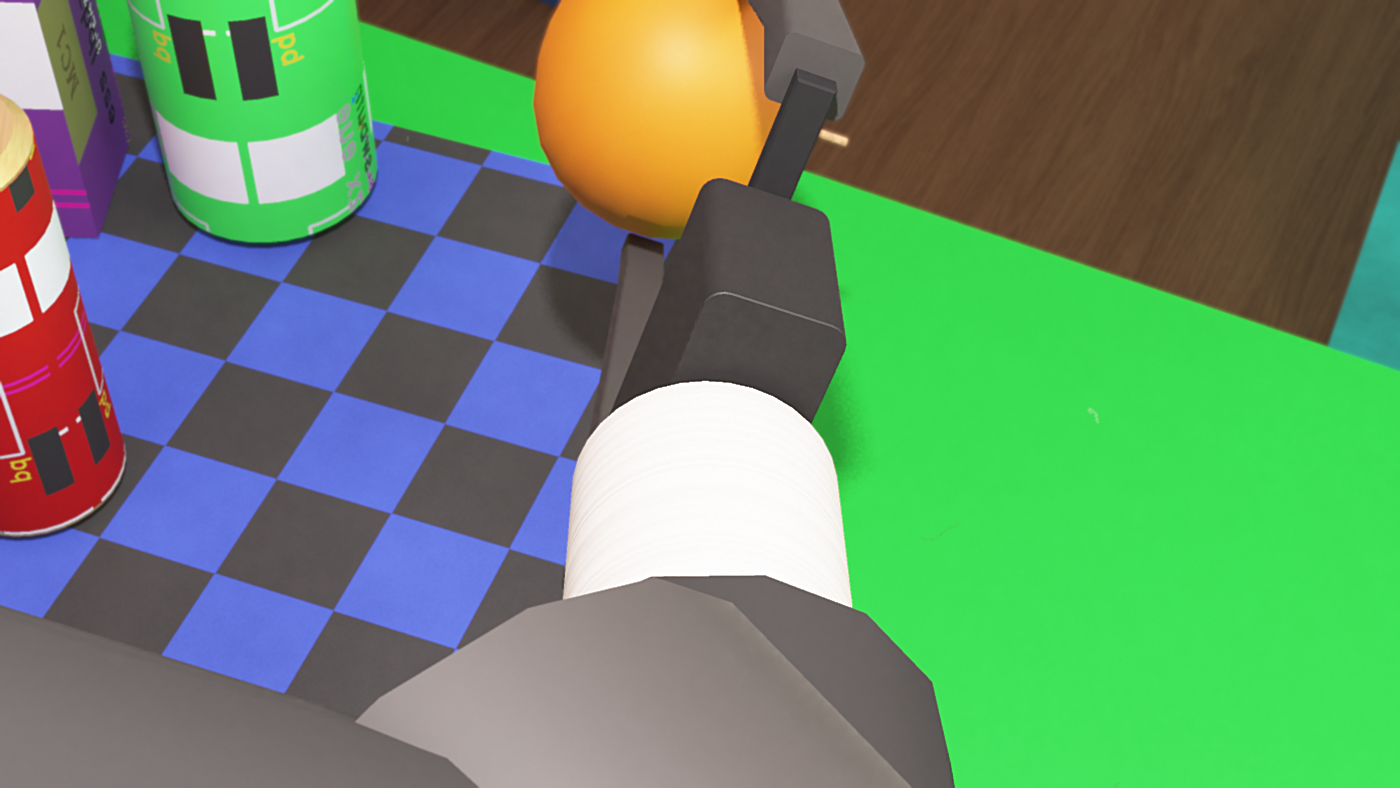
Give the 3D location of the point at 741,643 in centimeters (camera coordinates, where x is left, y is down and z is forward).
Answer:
(-0.5, 3.3, 26.9)

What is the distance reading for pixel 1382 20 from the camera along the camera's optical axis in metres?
1.945

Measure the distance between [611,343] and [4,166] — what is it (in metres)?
0.160

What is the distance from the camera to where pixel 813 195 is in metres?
0.715

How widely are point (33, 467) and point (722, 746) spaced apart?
39.0 centimetres

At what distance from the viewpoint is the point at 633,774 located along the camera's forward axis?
237 millimetres

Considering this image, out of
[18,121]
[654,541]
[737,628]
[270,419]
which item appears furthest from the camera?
[270,419]

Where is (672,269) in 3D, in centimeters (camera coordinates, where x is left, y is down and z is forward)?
(0.5, -2.5, 40.6)

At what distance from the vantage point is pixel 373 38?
771 mm

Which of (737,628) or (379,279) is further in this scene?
(379,279)

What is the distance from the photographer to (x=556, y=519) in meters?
0.615

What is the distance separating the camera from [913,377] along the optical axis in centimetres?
65.7

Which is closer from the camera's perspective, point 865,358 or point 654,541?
point 654,541

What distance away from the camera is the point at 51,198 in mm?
548

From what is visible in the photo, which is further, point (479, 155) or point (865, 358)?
point (479, 155)

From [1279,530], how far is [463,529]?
24.5 cm

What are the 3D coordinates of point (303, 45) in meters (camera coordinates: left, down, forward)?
(0.123, -0.108, 0.636)

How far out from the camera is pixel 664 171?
1.679 feet

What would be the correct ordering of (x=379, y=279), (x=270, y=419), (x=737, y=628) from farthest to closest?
1. (x=379, y=279)
2. (x=270, y=419)
3. (x=737, y=628)

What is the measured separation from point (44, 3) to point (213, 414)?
0.136 m

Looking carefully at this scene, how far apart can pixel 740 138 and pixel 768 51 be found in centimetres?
10.0

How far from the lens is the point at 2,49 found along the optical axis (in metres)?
0.635

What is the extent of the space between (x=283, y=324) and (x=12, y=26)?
0.123 metres
